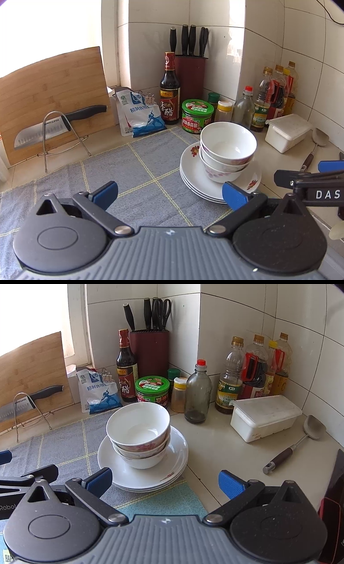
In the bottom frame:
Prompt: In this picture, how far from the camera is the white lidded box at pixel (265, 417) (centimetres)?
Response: Estimated at 37.0 centimetres.

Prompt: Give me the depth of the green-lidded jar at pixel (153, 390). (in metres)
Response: I'd say 0.458 metres.

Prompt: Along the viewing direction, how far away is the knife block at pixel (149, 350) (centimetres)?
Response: I'd say 49.3 centimetres.

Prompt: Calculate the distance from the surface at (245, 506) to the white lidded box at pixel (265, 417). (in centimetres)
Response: Best guess: 37.1 centimetres.

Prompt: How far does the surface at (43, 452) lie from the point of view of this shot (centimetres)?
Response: Depth: 35.1 centimetres.

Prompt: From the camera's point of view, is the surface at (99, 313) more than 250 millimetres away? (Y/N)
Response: Y

